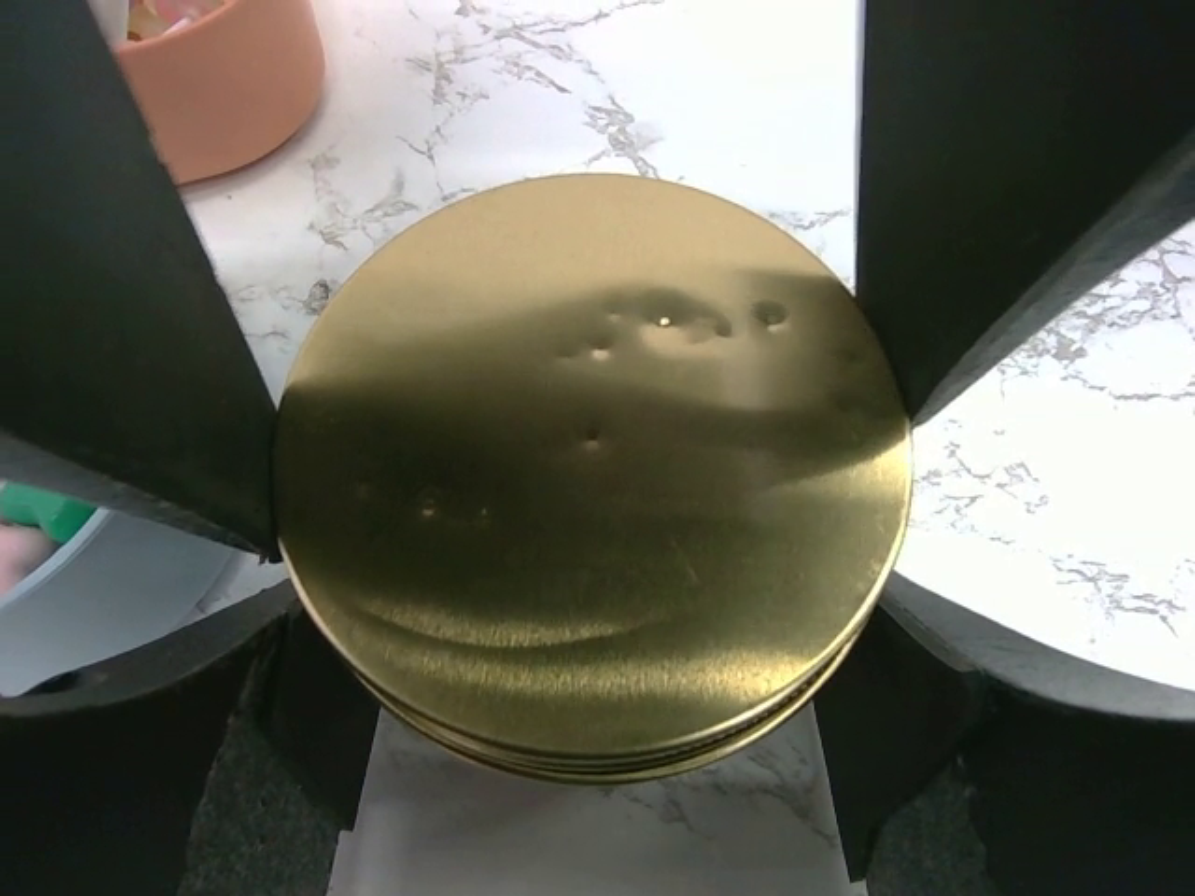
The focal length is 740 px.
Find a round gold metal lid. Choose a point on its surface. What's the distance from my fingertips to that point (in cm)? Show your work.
Where the fingertips would meet: pixel (600, 542), depth ≈ 14.9 cm
Round gold metal lid: pixel (590, 452), depth ≈ 9.0 cm
Forward = object depth − fingertip depth = 9.0 − 14.9 = -5.9 cm
Right of the fingertips ≈ 0.0 cm
Down from the fingertips ≈ -1.8 cm
Straight-line distance = √(forward² + right² + down²) = √((-5.9)² + 0.0² + (-1.8)²) = 6.2 cm
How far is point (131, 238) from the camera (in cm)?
6.1
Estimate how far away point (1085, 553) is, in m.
0.153
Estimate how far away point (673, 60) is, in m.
0.226
